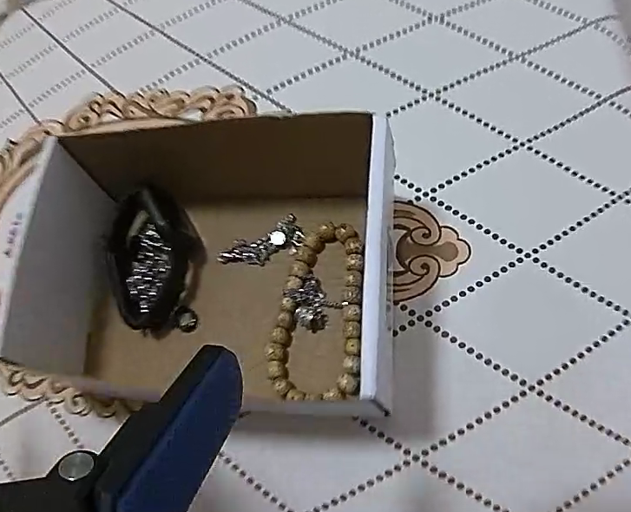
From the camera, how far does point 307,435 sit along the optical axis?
0.801ft

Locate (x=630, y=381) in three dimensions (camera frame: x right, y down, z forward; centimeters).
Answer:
(14.4, 6.4, 21.6)

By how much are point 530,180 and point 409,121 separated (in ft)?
0.255

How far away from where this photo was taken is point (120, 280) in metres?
0.275

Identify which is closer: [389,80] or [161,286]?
[161,286]

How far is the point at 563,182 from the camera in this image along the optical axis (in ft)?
0.859

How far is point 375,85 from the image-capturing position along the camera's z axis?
0.311 meters

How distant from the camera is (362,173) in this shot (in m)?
0.261

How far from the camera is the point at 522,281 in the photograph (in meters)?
0.248

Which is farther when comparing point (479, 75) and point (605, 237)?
point (479, 75)

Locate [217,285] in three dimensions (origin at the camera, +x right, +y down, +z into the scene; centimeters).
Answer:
(-5.2, 1.6, 28.1)

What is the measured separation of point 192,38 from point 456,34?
0.189 meters

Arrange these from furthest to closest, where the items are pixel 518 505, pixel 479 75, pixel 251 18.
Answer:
pixel 251 18 > pixel 479 75 > pixel 518 505

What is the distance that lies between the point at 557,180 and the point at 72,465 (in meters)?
0.263

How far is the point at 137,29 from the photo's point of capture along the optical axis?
381 mm

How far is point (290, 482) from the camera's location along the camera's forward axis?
0.238 meters

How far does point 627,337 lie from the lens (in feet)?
0.735

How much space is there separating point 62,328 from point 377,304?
0.587 feet

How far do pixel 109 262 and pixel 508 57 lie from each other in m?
0.265

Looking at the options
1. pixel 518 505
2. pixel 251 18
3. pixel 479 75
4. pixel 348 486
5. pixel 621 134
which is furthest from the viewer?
pixel 251 18

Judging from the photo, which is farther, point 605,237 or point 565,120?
point 565,120

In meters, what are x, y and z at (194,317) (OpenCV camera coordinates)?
(-0.064, 0.032, 0.275)

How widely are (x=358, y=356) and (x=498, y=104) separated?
165 millimetres
